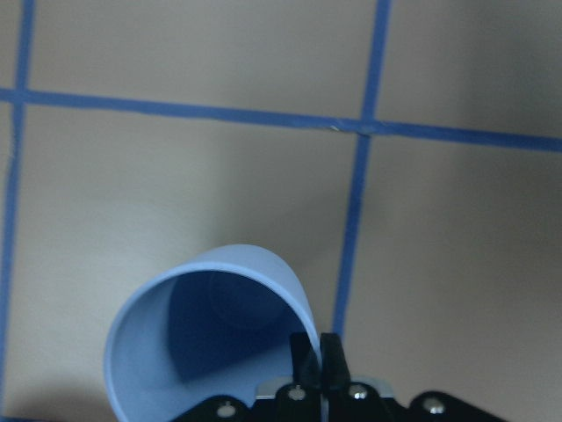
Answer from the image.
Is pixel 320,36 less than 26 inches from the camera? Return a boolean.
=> true
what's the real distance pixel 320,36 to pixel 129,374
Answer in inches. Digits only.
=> 9.3
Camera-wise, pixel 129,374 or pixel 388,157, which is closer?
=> pixel 129,374
